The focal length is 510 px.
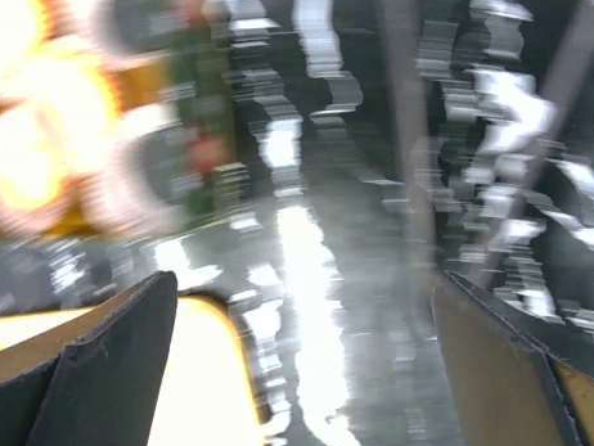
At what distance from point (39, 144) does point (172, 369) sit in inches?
6.77

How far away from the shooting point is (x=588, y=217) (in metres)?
0.245

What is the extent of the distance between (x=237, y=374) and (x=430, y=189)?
0.171 metres

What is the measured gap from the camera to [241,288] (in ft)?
1.053

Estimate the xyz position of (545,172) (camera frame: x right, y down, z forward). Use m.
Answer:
(0.125, -0.025, 0.248)

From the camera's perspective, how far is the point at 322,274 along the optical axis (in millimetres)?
300

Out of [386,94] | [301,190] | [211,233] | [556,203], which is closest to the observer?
[556,203]

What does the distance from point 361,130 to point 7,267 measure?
0.297m

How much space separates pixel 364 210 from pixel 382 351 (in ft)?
0.276

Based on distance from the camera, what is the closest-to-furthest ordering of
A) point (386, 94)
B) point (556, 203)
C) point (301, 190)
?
point (556, 203)
point (386, 94)
point (301, 190)

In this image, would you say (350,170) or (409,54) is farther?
(350,170)

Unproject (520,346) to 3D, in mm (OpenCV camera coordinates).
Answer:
(40, 22, 89)

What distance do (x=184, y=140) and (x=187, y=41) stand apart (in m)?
0.051

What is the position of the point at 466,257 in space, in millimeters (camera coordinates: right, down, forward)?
(91, 19, 269)

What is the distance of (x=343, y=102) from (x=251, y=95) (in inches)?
2.23

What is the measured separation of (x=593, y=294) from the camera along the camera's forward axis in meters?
0.250

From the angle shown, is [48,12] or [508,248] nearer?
[508,248]

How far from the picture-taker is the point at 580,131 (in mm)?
239

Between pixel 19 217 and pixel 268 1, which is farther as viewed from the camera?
pixel 19 217

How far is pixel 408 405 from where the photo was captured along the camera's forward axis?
29.5 centimetres

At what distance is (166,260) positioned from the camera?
33.7cm

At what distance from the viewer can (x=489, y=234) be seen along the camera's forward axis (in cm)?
26.2

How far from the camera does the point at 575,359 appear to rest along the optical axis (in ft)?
0.267
